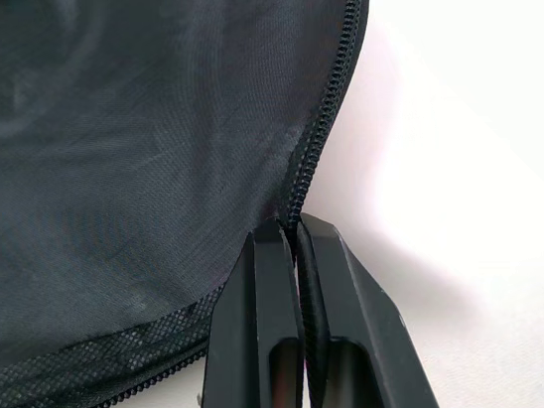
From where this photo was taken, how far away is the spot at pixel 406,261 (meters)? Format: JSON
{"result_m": 0.136}
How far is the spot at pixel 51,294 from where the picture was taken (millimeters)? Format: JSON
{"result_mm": 105}
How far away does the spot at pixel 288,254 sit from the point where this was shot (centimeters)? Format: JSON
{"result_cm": 7.7}
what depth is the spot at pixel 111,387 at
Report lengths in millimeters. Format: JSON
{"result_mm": 91}
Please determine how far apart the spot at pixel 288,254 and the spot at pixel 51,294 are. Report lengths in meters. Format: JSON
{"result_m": 0.072}
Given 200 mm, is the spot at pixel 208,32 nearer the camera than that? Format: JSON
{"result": true}
